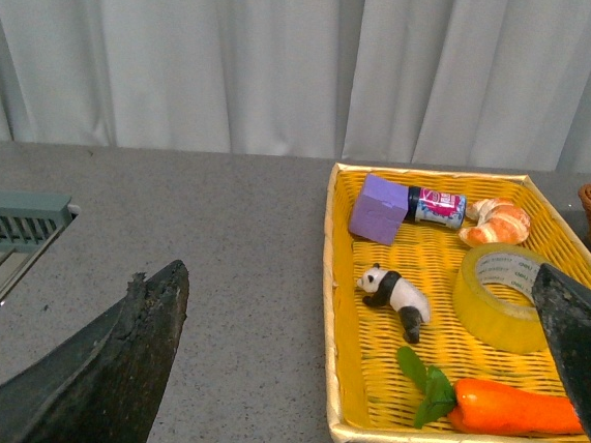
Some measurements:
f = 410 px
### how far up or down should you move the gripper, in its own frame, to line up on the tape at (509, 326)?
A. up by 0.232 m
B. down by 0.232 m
B. down by 0.232 m

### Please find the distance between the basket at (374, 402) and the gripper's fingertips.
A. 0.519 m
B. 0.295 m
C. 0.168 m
B. 0.295 m

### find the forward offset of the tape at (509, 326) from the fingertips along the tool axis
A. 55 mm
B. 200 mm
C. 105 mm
B. 200 mm

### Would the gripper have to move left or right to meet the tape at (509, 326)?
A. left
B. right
B. right

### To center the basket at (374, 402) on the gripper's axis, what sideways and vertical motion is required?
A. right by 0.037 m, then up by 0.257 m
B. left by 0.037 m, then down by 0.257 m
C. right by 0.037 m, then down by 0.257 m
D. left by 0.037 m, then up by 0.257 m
C. right by 0.037 m, then down by 0.257 m

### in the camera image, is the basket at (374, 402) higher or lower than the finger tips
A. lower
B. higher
A. lower

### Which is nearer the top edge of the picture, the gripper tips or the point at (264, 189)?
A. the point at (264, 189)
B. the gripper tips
A. the point at (264, 189)

